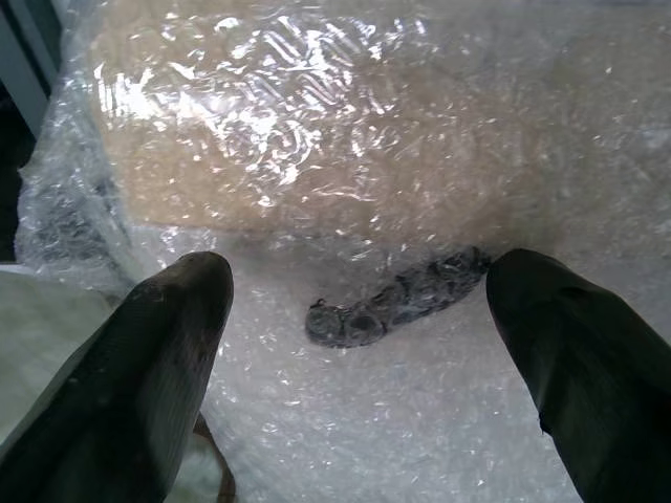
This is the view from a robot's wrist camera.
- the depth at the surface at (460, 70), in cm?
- roughly 8.0 centimeters
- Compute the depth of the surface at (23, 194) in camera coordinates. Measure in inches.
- roughly 4.7 inches
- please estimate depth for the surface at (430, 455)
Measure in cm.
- roughly 15.6 centimeters
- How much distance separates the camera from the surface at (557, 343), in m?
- roughly 0.071 meters
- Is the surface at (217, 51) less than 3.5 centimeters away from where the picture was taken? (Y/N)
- N
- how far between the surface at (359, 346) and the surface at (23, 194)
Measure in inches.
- roughly 4.1 inches
